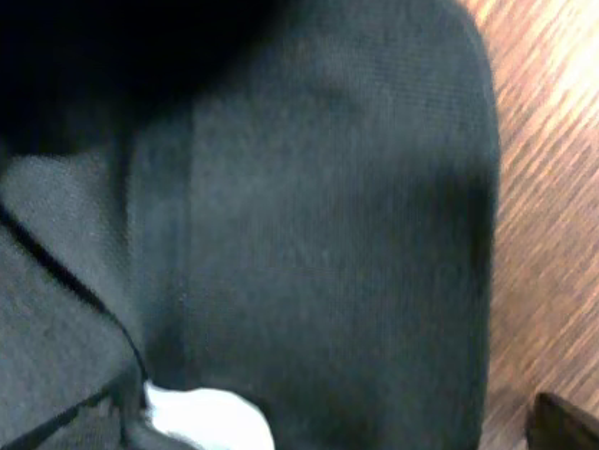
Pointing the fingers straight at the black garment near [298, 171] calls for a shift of 0.6 centimeters left and 4.4 centimeters up.
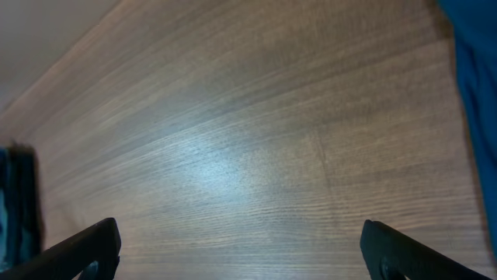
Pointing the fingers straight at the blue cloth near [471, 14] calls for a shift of 15.6 centimeters right and 7.8 centimeters up.
